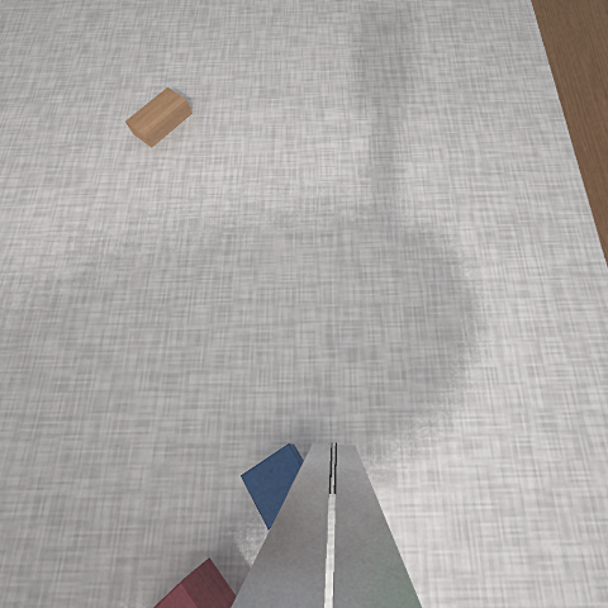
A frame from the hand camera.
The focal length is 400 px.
| the point at <532, 519> side-to-side offset from the jaws | Right 13 cm |
| the block @ <158, 117> side relative to gripper (left/right) | Left |
| side shift to align with the block @ <272, 480> | Left 4 cm |
| L/R of the point at <324, 361> w.r.t. gripper | Left |
| forward fingertip travel left to the block @ <158, 117> | 29 cm |
| fingers-to-block @ <158, 117> vertical offset, gripper frame | Up 14 cm |
